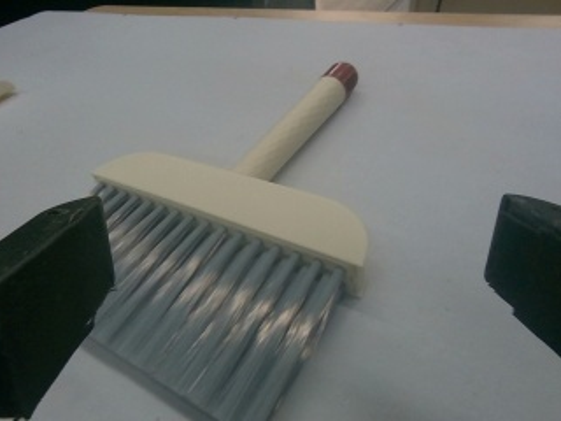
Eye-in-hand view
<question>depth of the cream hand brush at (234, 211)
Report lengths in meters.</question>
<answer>About 0.19 meters from the camera.</answer>
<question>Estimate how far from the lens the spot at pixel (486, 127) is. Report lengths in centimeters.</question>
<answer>Roughly 24 centimeters from the viewpoint.</answer>
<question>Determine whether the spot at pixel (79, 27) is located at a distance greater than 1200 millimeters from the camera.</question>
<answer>No.</answer>
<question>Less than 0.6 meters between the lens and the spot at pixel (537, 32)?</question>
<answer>Yes.</answer>
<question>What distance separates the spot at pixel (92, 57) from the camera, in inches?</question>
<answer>Approximately 17 inches.</answer>
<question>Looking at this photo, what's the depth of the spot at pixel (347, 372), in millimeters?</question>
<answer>136 millimeters.</answer>
